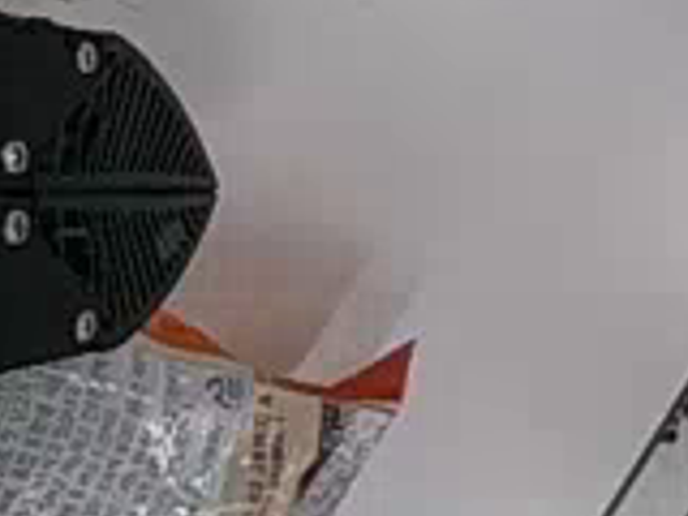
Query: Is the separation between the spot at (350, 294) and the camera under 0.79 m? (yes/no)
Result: yes
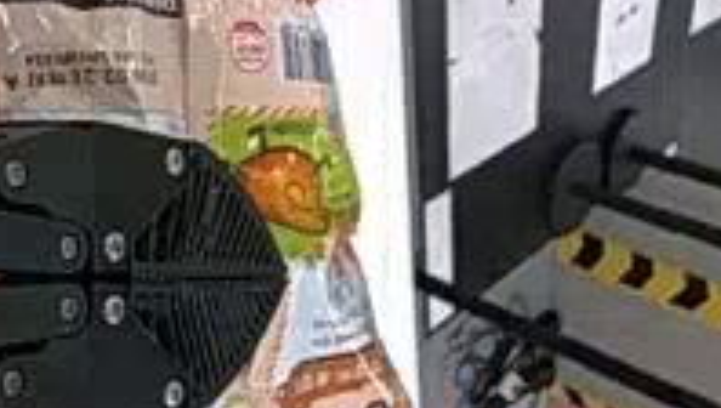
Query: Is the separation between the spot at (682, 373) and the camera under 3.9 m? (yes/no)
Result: yes
